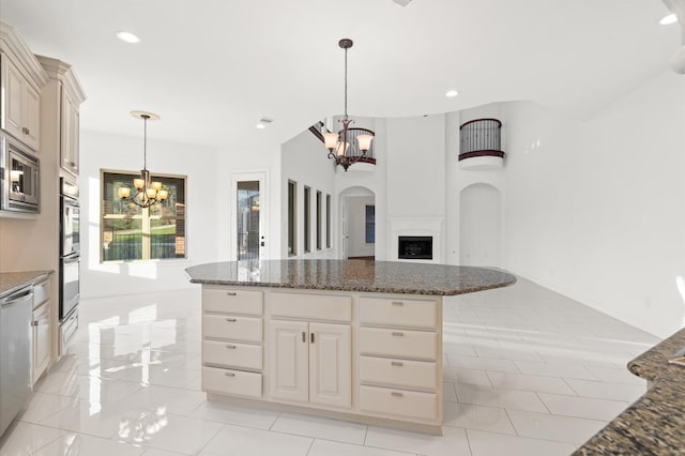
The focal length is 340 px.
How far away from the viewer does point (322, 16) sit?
2600 millimetres

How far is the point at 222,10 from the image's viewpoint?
2518mm

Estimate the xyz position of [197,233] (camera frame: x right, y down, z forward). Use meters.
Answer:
(-2.80, 0.11, 6.63)

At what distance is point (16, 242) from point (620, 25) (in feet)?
17.0

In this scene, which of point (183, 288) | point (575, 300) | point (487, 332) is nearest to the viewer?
point (487, 332)

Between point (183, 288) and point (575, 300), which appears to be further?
point (183, 288)

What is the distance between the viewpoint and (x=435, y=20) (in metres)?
2.65

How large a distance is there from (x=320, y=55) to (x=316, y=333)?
247 cm

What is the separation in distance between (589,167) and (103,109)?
702cm

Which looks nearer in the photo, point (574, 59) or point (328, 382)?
point (328, 382)

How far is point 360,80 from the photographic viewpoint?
3.71 m

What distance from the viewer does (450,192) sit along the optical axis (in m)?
9.75

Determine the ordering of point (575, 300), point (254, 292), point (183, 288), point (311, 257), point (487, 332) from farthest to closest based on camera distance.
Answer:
point (311, 257), point (183, 288), point (575, 300), point (487, 332), point (254, 292)

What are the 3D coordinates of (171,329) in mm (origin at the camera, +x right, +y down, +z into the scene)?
(-2051, 1215, 4121)

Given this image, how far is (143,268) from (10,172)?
4.16 m

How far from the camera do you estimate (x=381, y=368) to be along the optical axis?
6.82ft

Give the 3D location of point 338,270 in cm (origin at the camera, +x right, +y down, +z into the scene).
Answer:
(-3, 34, 275)

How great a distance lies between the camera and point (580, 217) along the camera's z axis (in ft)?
17.8

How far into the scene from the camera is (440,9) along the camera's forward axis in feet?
8.22

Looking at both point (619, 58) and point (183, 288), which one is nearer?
point (619, 58)

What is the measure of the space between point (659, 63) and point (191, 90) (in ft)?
16.4

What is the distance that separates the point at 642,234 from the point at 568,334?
4.96 ft

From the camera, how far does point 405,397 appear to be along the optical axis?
6.70ft
